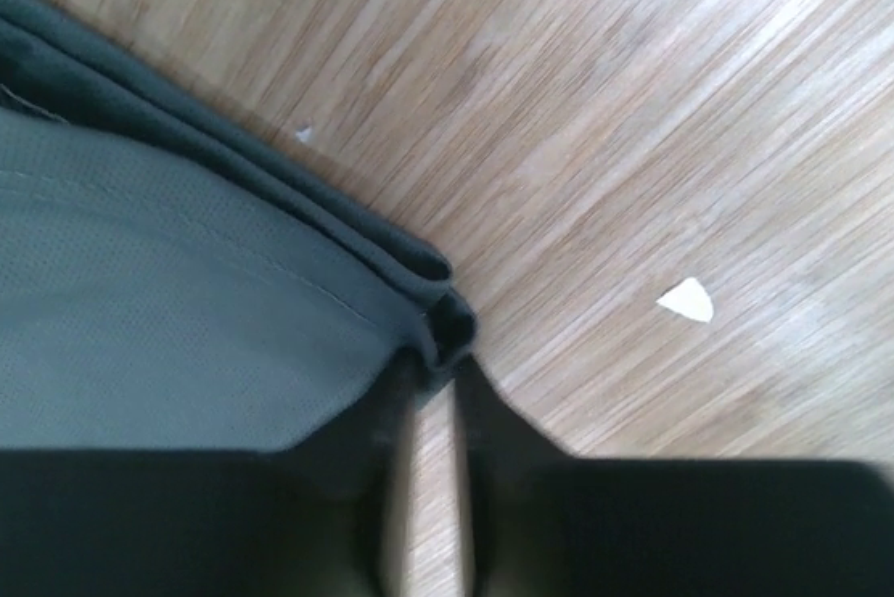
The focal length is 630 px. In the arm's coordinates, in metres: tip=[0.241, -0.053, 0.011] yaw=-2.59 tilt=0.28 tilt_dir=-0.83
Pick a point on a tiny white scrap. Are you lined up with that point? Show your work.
Tiny white scrap: at (688, 298)
Where the gripper would land: (431, 364)
Error right in the picture ≈ 0.057 m
Error up in the picture ≈ 0.019 m
Picture right, in the arm's axes = (cos(yaw), sin(yaw)) = (cos(-2.59), sin(-2.59)) = (-0.852, -0.524)
Picture up, in the arm's axes = (-sin(yaw), cos(yaw)) = (0.524, -0.852)
Move = error right * picture right + error up * picture up = 0.057 * (-0.852, -0.524) + 0.019 * (0.524, -0.852) = (-0.039, -0.046) m
Target = tip + move = (0.241, -0.053) + (-0.039, -0.046) = (0.202, -0.099) m
Distance to move = sqrt((-0.039)^2 + (-0.046)^2) = 0.060 m
Lined up (within 0.02 m)? 0.060 >= 0.02, so no
